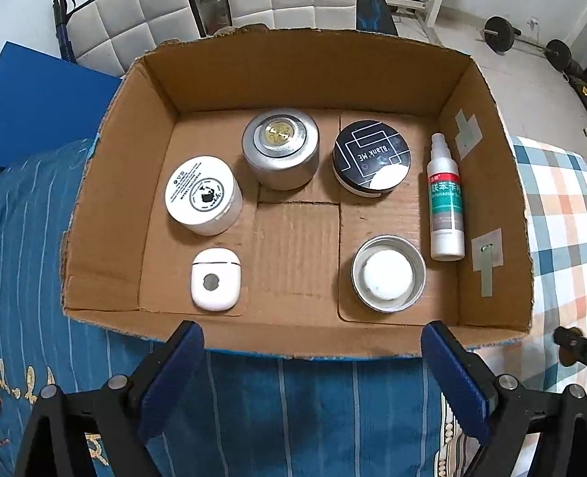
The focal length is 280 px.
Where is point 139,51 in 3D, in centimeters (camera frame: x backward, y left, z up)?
(-55.3, 42.5, 50.5)

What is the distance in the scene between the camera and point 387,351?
13.4 cm

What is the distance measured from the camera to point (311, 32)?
19.0 cm

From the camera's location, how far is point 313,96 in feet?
0.881

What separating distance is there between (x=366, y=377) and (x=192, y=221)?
0.652 feet

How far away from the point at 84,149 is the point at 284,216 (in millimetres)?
306

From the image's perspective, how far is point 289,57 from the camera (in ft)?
0.720

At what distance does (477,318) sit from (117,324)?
26.5 centimetres

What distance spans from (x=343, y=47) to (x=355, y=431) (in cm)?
34.0

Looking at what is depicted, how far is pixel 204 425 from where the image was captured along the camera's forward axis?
0.213m

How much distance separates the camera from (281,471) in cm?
19.6

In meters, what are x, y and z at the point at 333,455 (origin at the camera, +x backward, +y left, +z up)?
(-0.198, -0.033, -0.197)

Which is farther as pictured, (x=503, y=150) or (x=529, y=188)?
(x=529, y=188)

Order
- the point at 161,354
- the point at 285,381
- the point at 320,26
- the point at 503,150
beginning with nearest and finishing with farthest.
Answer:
the point at 161,354 → the point at 503,150 → the point at 285,381 → the point at 320,26

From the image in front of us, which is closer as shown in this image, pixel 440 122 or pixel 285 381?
pixel 285 381

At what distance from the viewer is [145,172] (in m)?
0.252

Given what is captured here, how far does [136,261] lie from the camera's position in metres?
0.243

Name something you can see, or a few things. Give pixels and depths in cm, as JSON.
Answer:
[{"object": "white filling", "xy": [389, 273], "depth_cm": 21.3}, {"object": "blue striped cloth", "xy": [286, 426], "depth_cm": 20.9}, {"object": "cardboard box", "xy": [158, 114], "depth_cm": 25.8}]
